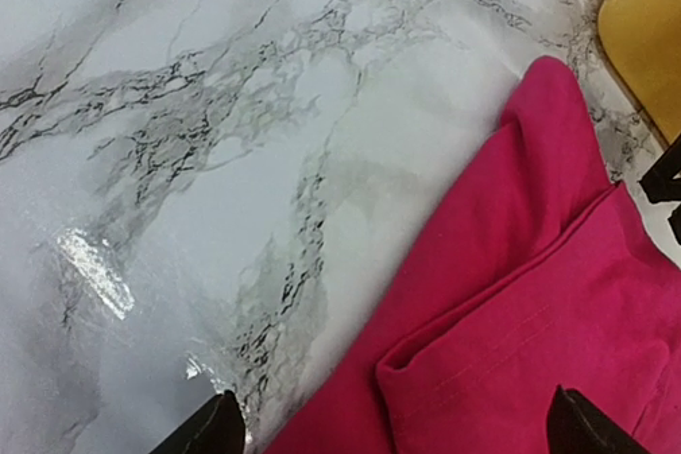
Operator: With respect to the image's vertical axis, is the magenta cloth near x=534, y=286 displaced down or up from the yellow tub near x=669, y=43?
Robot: down
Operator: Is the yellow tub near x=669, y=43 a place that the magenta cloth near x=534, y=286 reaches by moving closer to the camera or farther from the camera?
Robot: farther
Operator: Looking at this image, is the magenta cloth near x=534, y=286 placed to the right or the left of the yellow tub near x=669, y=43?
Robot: left
